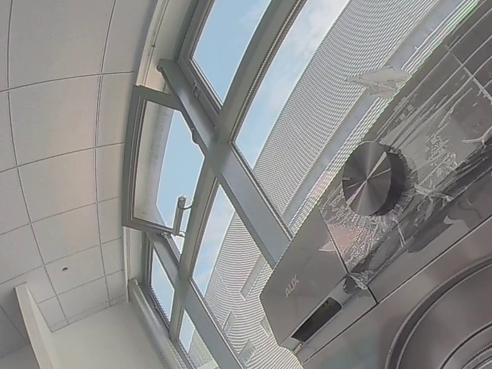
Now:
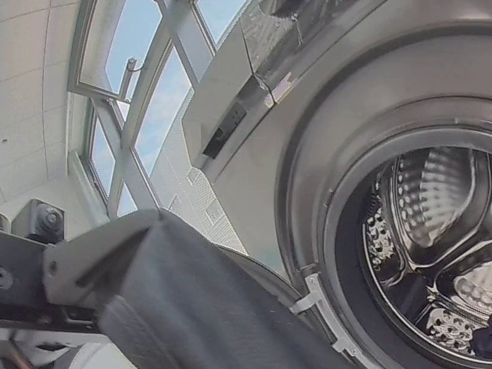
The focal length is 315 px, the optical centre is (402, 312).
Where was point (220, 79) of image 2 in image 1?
[305, 267]
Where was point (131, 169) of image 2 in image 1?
[190, 297]
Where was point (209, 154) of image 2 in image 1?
[299, 338]
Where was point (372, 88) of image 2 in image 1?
[491, 293]
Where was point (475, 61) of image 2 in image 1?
out of view
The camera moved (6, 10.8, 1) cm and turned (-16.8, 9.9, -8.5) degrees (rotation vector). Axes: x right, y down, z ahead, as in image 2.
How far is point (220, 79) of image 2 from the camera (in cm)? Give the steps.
In image 1: (305, 267)
Lens distortion: too large to triangulate
Estimated depth ≈ 27.7 cm
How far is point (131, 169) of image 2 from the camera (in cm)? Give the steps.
In image 1: (190, 297)
Lens distortion: too large to triangulate
Estimated depth ≈ 195.0 cm
